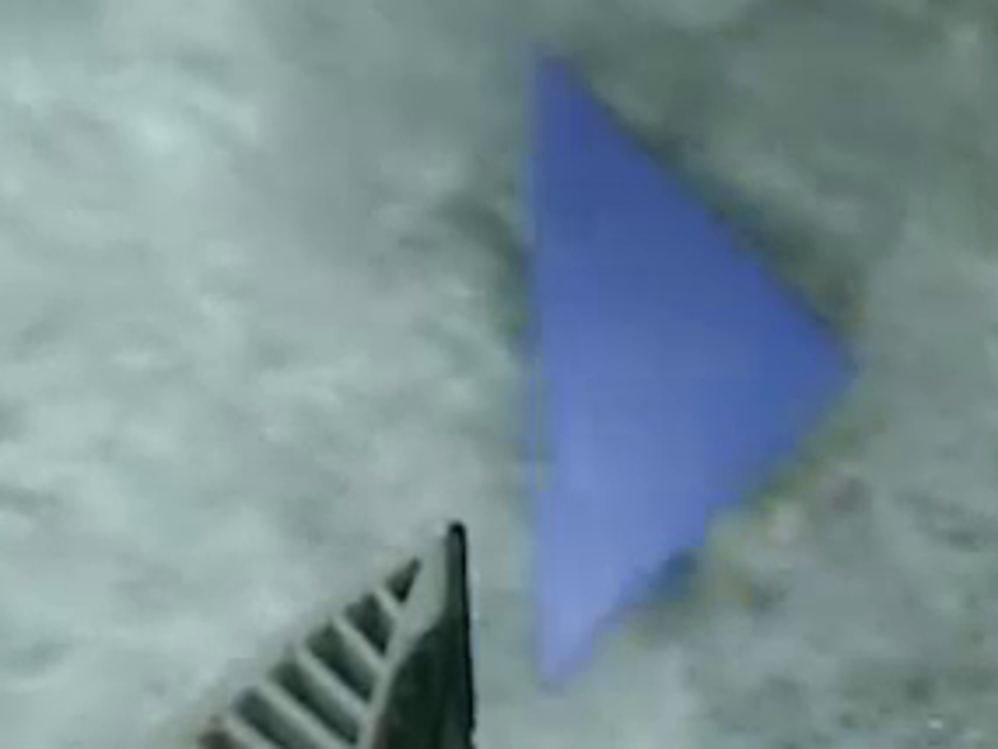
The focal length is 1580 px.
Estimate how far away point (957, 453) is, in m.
0.174
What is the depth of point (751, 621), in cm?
17.9
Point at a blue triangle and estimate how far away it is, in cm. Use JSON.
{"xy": [691, 369], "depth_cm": 16.2}
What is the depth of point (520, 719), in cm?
18.2
